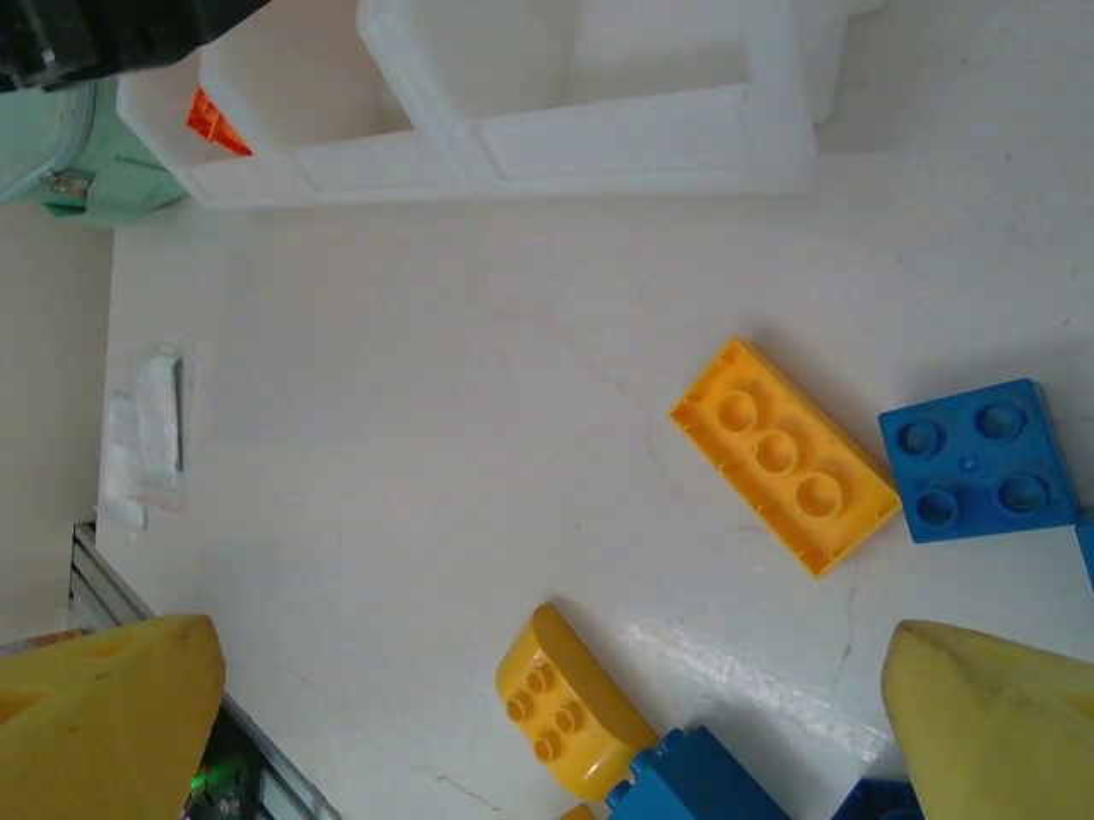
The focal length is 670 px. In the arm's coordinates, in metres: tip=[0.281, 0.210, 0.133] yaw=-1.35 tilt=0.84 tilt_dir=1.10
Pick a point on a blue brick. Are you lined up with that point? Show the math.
Blue brick: at (976, 463)
Going straight down, the gripper lands at: (824, 547)
Gap right in the image ≈ 0.036 m
Gap up in the image ≈ 0.024 m
Image right, in the arm's axes = (cos(yaw), sin(yaw)) = (cos(-1.35), sin(-1.35)) = (0.219, -0.976)
Image up, in the arm's axes = (-sin(yaw), cos(yaw)) = (0.976, 0.219)
Move = gap right × image right + gap up × image up = 0.036 × (0.219, -0.976) + 0.024 × (0.976, 0.219) = (0.031, -0.030) m
Goal = tip + move = (0.281, 0.210) + (0.031, -0.030) = (0.312, 0.180) m
Length of the move = √(0.031² + (-0.030)²) = 0.043 m
Lined up (within 0.02 m)? 0.043 ≥ 0.02, so no
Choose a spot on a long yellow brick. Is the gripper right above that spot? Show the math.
Long yellow brick: at (782, 455)
Going straight down, the gripper lands at: (824, 547)
Gap right in the image ≈ -0.012 m
Gap up in the image ≈ 0.023 m
Image right, in the arm's axes = (cos(yaw), sin(yaw)) = (cos(-1.35), sin(-1.35)) = (0.219, -0.976)
Image up, in the arm's axes = (-sin(yaw), cos(yaw)) = (0.976, 0.219)
Move = gap right × image right + gap up × image up = -0.012 × (0.219, -0.976) + 0.023 × (0.976, 0.219) = (0.020, 0.017) m
Goal = tip + move = (0.281, 0.210) + (0.020, 0.017) = (0.301, 0.227) m
Length of the move = √(0.020² + 0.017²) = 0.026 m
Lined up (within 0.02 m)? 0.026 ≥ 0.02, so no
